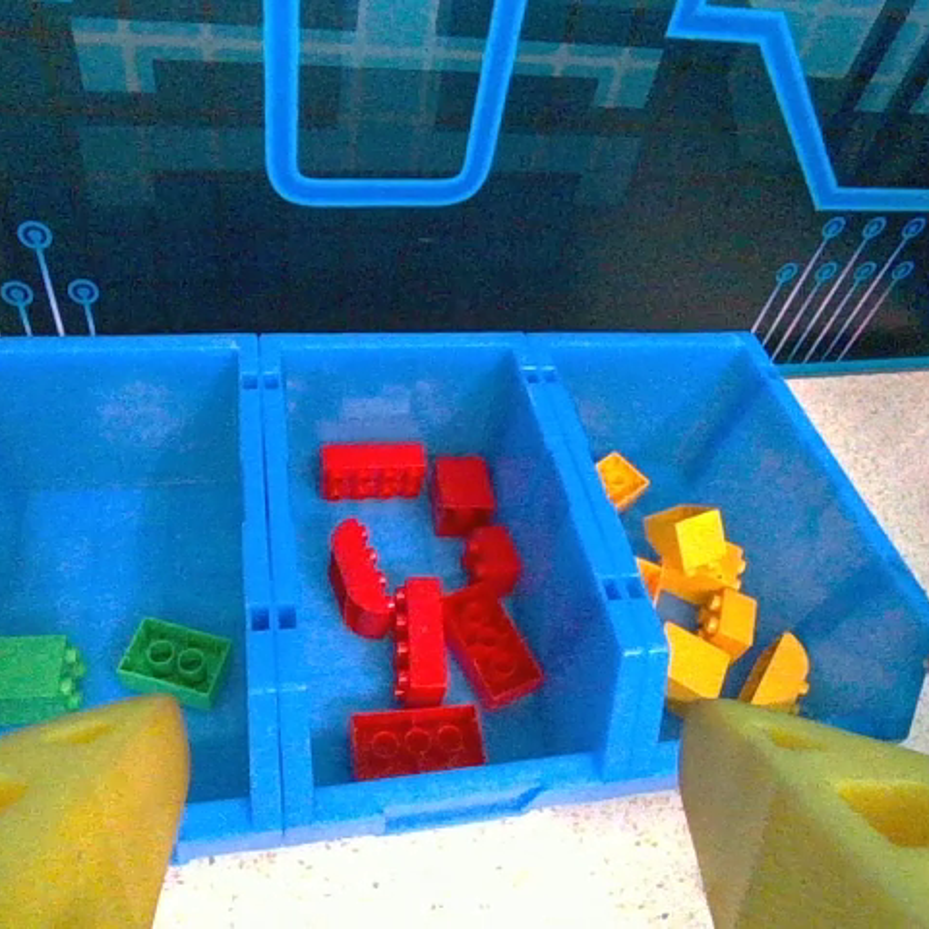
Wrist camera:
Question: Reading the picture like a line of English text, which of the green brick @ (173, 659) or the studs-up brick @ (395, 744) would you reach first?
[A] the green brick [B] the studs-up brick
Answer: [A]

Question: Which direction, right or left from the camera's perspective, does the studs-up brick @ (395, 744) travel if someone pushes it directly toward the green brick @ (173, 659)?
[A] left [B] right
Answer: [A]

